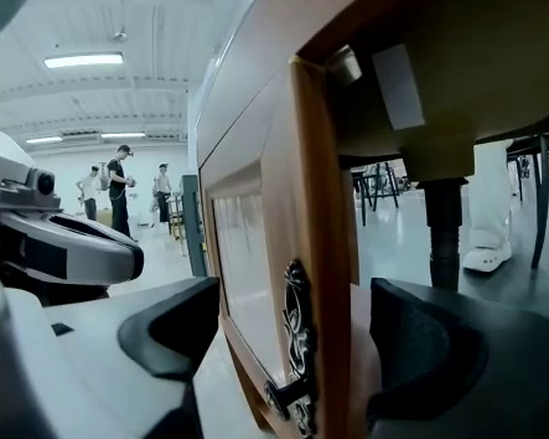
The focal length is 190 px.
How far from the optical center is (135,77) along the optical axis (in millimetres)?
2286

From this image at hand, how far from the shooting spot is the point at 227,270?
24.9cm

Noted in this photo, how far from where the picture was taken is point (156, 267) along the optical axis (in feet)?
5.958

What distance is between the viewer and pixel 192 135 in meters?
2.756

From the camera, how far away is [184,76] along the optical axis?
259.3 centimetres

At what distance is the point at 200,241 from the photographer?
94.1 cm

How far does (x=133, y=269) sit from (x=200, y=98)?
350.9 centimetres

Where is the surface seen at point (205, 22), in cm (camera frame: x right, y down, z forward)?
(-90.5, -225.6, 141.8)

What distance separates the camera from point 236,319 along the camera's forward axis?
25.1 centimetres

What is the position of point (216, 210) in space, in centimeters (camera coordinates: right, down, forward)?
(-8.2, -1.2, 25.9)

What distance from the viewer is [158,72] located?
2.324m

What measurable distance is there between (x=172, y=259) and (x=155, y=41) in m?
2.908

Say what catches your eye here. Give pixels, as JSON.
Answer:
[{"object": "dark ornate handle", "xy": [296, 351]}, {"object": "drain pipe", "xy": [444, 222]}]
